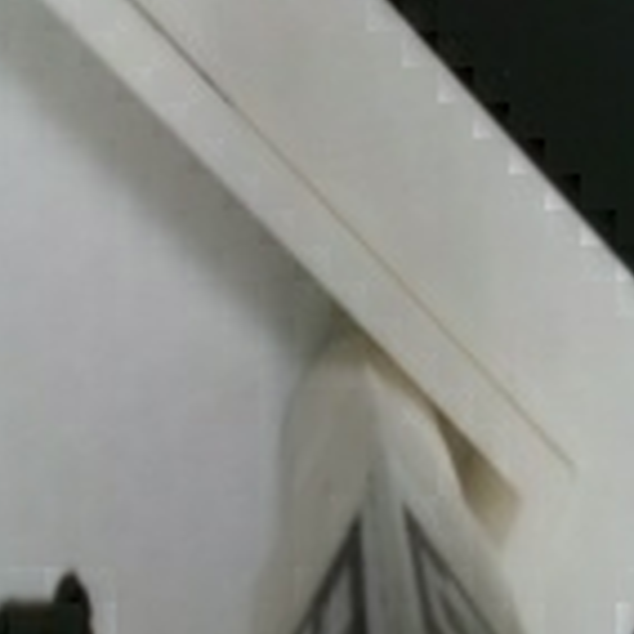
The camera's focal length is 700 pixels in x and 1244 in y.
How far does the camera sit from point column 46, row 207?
14.0cm.
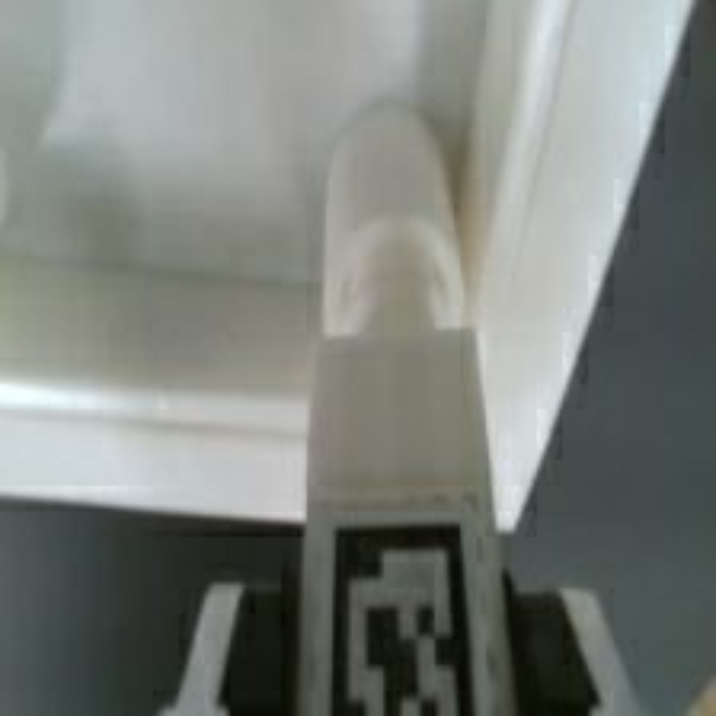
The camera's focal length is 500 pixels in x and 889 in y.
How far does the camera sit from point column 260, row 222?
14.0cm.
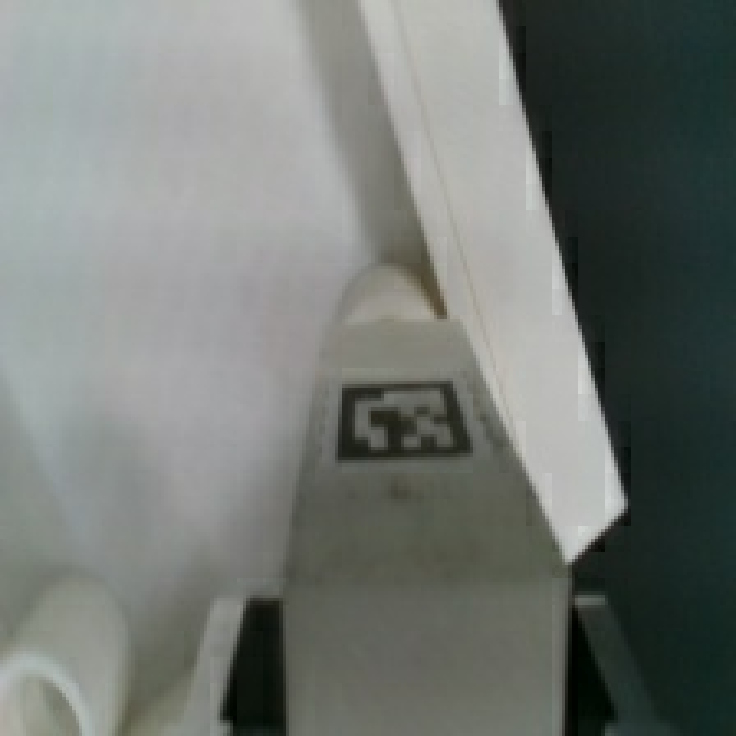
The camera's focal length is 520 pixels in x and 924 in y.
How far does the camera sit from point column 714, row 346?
15.8cm.
